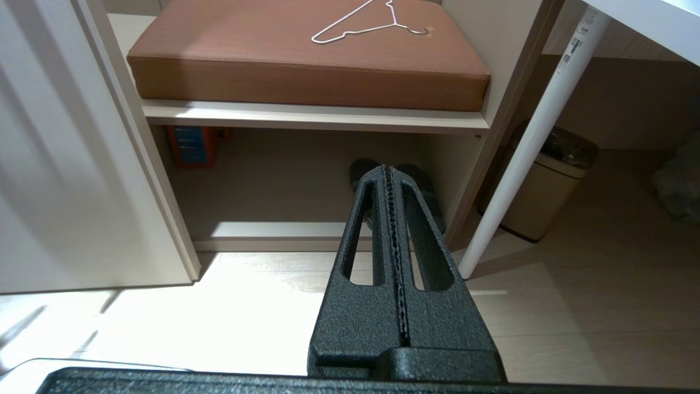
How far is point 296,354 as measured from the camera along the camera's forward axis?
2.577 feet

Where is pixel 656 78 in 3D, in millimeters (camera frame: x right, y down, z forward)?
(1098, -424, 1246)

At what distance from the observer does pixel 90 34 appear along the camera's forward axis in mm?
470

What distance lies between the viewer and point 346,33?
2.481 feet

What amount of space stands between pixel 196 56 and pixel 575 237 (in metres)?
1.151

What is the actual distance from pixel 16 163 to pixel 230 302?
19.39 inches

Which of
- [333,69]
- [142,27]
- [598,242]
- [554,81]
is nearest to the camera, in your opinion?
[554,81]

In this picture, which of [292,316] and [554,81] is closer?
[554,81]

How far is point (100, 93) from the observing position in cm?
52.0

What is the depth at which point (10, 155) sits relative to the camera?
0.572m

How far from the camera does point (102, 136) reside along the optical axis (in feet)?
1.867

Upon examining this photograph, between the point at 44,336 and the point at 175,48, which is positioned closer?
the point at 175,48

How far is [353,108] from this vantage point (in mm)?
726

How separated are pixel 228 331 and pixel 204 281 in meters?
0.154

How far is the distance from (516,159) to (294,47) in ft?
1.587

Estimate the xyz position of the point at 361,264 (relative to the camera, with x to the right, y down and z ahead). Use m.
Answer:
(0.030, 0.185, 0.967)

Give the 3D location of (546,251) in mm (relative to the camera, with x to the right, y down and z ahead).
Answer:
(588, 162, 1047)

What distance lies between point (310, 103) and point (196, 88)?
0.725 ft

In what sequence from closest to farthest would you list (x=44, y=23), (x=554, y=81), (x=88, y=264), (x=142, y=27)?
(x=44, y=23)
(x=554, y=81)
(x=88, y=264)
(x=142, y=27)

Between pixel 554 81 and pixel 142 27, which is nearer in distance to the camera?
pixel 554 81

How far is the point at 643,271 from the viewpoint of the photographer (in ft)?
3.370

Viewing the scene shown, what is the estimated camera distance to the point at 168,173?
3.421 ft

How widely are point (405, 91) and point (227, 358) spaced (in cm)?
68.3
